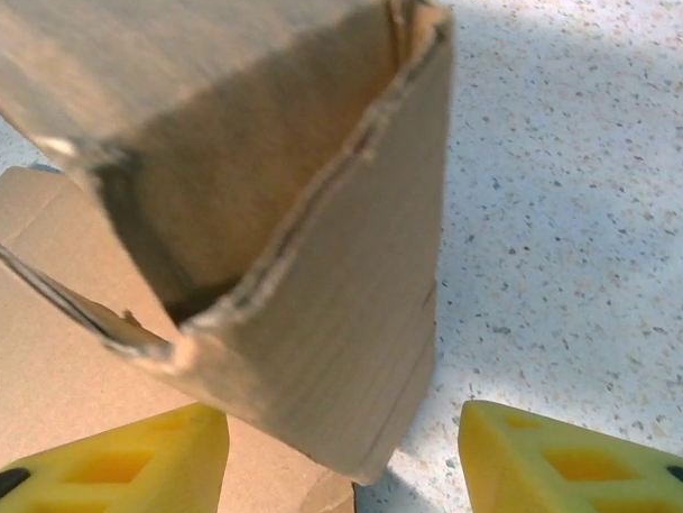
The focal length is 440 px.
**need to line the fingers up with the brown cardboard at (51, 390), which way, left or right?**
left

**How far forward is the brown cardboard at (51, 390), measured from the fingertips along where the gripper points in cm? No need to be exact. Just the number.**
12

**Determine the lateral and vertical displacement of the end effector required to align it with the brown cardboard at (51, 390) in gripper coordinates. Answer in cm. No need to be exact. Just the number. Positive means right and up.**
(-17, -11)

